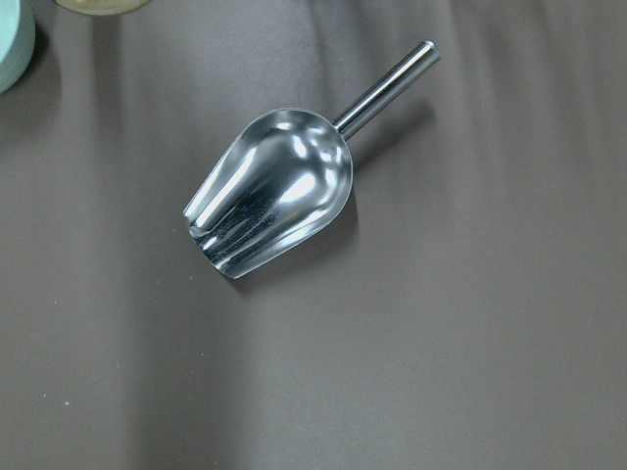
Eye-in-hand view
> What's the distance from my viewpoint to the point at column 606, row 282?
0.361 m
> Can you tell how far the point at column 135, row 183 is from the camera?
0.379 m
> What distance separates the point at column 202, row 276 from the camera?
0.371 m
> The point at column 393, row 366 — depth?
0.360 m
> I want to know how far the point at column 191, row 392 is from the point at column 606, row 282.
0.343 m
